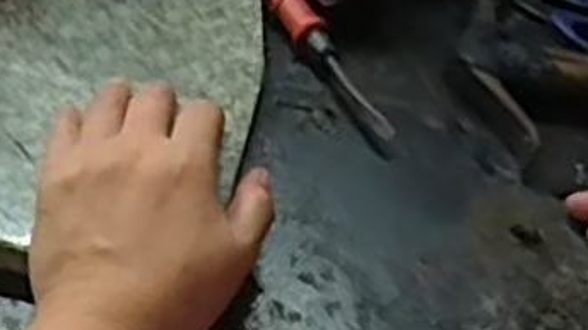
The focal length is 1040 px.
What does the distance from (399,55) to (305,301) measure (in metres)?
0.189

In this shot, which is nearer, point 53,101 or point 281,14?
point 53,101

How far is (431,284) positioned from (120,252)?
0.500ft

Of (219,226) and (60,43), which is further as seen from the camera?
(60,43)

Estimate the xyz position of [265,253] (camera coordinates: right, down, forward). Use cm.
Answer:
(-1.3, 4.1, 48.5)

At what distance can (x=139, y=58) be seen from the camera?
52.7 cm

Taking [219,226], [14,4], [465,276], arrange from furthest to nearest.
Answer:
[14,4] > [465,276] > [219,226]

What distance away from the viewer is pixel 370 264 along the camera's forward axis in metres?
0.489

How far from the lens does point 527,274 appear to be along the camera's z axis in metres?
0.494

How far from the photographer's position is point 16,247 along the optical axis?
0.439 meters

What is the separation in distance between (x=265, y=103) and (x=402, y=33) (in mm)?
114

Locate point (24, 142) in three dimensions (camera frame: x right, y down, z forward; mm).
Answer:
(-127, -10, 479)

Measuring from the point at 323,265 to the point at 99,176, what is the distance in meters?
0.118

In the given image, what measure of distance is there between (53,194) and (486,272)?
20.3 cm

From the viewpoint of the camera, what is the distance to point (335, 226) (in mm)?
501

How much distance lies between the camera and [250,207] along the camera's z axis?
0.445 m

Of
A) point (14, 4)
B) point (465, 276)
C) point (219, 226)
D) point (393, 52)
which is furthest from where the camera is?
point (393, 52)

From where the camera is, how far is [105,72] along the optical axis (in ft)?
1.697

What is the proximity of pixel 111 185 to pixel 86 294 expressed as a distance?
1.91 inches

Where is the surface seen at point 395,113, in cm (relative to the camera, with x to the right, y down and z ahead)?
(5.3, -2.7, 55.1)

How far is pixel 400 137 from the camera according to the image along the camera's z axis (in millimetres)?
540

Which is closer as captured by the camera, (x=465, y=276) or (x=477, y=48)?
(x=465, y=276)

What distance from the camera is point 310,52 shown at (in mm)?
567
